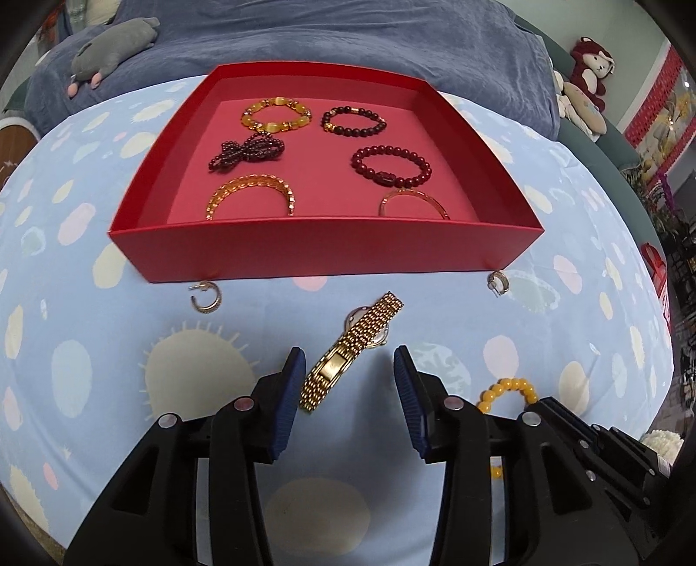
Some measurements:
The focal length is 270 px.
(1) How far apart are the point at (233,304) and the point at (300,337) in real space, point to point in centimeters? Format: JSON
Solution: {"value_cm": 4}
(2) How long would a straight line from the point at (362,147) to the point at (190,189) be in centimeters? Format: JSON
Solution: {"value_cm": 15}
(3) Depth to the point at (168,348), please. In centimeters, please. Format: JSON
Solution: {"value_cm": 11}
(4) Depth estimate for the point at (233,304), please. In centimeters, please. Format: JSON
Solution: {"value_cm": 13}
(5) Taking depth into account, what's the distance between the point at (392,199) and the point at (269,76) in centimeters? Format: JSON
Solution: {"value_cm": 20}
(6) Pick the nearer of the point at (300,337) and the point at (392,199). Format: JSON
Solution: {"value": "point at (300,337)"}
(7) Report the depth value at the point at (190,189). In centimeters, please. Format: JSON
Solution: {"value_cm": 16}
(8) Need depth of the point at (362,147) from the camera. In centimeters, please. Format: JSON
Solution: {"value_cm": 22}
